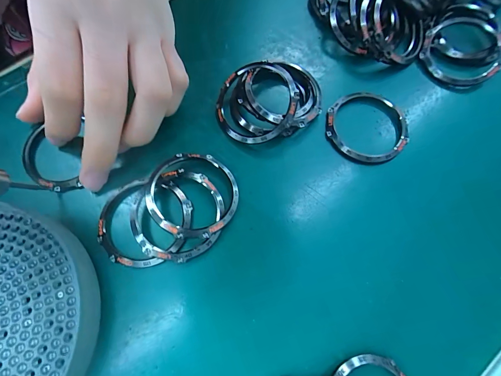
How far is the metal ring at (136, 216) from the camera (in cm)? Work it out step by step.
Endpoints: (97, 222), (188, 222)
True size ≈ 4.8 cm
Apparent size = 188 − 97 = 91 px
Focal length ≈ 280 px
Distance from the camera = focal length × true size ÷ apparent size = 280 × 4.8 ÷ 91 = 14.8 cm
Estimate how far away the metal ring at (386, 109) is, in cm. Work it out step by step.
Endpoints: (325, 128), (408, 128)
True size ≈ 5.1 cm
Apparent size = 408 − 325 = 83 px
Distance from the camera = focal length × true size ÷ apparent size = 280 × 5.1 ÷ 83 = 17.2 cm
